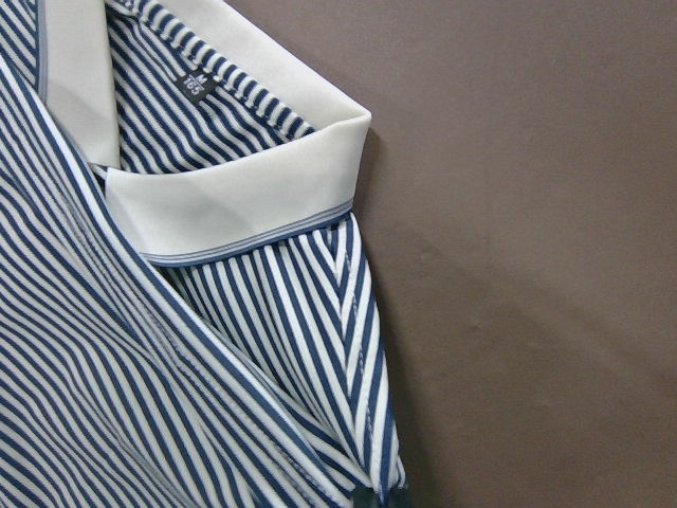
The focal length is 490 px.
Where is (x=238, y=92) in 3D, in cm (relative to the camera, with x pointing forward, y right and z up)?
(21.9, -4.5, 7.2)

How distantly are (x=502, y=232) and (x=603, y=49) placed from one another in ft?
0.275

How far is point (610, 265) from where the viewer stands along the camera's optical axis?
0.195 metres

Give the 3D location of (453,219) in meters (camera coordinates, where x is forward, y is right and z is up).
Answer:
(0.208, 0.048, 0.014)

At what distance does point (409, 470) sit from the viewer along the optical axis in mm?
210

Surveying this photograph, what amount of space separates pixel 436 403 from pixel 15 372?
0.662ft

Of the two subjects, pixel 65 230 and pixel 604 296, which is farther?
pixel 65 230

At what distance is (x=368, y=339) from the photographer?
19.1 cm

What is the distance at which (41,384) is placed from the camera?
9.23 inches

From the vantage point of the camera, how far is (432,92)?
211 mm

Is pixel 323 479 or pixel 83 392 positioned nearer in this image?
pixel 323 479

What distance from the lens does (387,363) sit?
0.697 ft

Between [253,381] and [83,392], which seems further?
[83,392]

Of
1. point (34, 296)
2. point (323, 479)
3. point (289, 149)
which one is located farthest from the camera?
point (34, 296)

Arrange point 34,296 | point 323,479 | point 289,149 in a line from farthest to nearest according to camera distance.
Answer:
point 34,296, point 289,149, point 323,479

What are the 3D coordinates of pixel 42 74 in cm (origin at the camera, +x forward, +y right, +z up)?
(24.1, -14.7, 8.8)

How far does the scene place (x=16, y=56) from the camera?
247mm

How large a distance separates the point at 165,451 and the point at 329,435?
0.238ft

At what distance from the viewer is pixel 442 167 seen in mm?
210

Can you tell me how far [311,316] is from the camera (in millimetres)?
202

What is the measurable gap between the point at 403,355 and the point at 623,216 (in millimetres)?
105

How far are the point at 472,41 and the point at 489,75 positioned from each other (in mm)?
17

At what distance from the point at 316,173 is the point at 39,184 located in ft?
0.439
